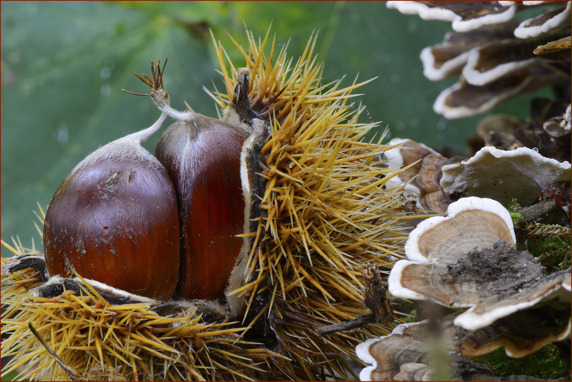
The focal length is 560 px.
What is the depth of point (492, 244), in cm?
8.8
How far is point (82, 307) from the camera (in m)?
0.093
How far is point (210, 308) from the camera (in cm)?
10.2
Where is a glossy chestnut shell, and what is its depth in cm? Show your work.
Position in the image: (206, 200)
Edges: (201, 115), (211, 297)
Size in the image = √((211 - 201)² + (297 - 115)²) = 182 px
Physical size ≈ 3.3 cm
Depth = focal length × physical size / size in the image = 560 × 3.3 / 182 = 10.2 cm
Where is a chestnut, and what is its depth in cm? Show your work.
Position in the image: (117, 220)
Edges: (114, 141), (120, 289)
Size in the image = √((120 - 114)² + (289 - 141)²) = 148 px
Physical size ≈ 2.6 cm
Depth = focal length × physical size / size in the image = 560 × 2.6 / 148 = 9.8 cm
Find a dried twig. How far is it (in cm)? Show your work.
Position in the image: (370, 301)
Edges: (325, 335), (382, 284)
Size in the image = √((382 - 325)² + (335 - 284)²) = 76 px
Physical size ≈ 1.2 cm
Depth = focal length × physical size / size in the image = 560 × 1.2 / 76 = 8.8 cm
